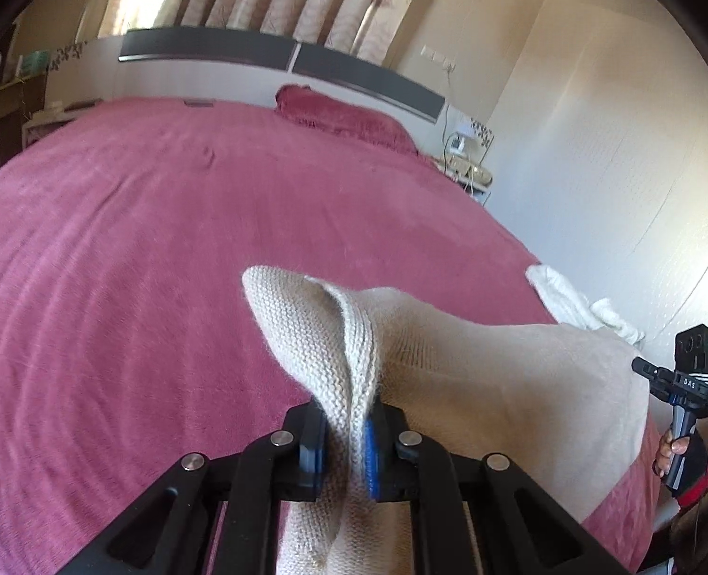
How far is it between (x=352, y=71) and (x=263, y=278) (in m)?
1.71

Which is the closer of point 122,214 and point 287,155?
point 122,214

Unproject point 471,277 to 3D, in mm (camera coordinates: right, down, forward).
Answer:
(219, -21, 515)

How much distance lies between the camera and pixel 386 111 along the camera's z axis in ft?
4.98

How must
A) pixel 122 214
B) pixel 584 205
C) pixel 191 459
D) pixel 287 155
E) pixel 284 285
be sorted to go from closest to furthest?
pixel 191 459 < pixel 284 285 < pixel 122 214 < pixel 287 155 < pixel 584 205

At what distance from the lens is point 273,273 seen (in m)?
0.14

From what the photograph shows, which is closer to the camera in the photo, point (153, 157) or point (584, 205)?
point (153, 157)

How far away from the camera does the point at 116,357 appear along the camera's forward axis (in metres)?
0.17

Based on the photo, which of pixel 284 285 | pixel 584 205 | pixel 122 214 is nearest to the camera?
pixel 284 285

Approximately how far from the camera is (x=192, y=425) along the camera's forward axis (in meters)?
0.16

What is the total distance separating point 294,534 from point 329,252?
1.133 ft

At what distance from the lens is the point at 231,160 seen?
21.17 inches

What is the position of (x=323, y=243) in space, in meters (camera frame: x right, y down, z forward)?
(-0.042, -0.062, 0.404)

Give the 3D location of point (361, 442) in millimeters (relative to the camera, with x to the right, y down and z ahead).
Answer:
(3, 53, 90)

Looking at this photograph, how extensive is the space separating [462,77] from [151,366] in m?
2.19

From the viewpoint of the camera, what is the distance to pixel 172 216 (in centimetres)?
32.9

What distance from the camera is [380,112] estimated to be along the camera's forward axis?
1391 millimetres

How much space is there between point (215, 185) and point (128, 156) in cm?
25.3

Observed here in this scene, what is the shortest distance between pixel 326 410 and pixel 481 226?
87.5cm

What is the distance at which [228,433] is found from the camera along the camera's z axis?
0.558ft

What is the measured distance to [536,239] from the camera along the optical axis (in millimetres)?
1466

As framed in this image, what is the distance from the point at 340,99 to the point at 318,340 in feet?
5.54

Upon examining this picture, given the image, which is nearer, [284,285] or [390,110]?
[284,285]
